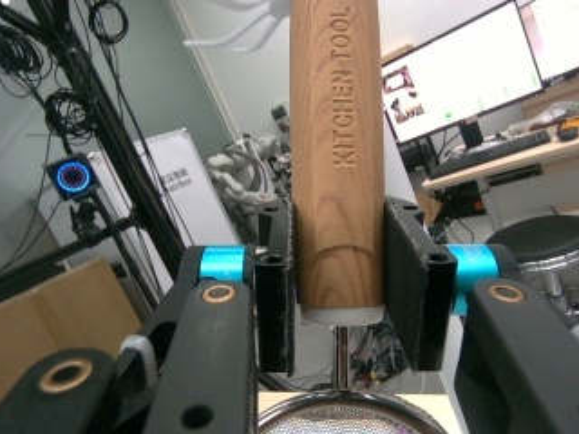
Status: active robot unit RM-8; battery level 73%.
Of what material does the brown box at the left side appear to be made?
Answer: Cardboard.
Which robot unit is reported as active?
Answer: The active robot unit is RM-8.
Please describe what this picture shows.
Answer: The picture shows a black gripper with blue accents holding a kitchen utensil by its handle in a cluttered indoor workspace, with a desk, a monitor, a stool and a cardboard box in the background.
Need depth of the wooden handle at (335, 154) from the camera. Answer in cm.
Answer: 10 cm
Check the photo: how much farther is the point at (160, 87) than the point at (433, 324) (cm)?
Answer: 305 cm
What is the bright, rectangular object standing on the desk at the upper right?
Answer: It is a computer monitor that is switched on.
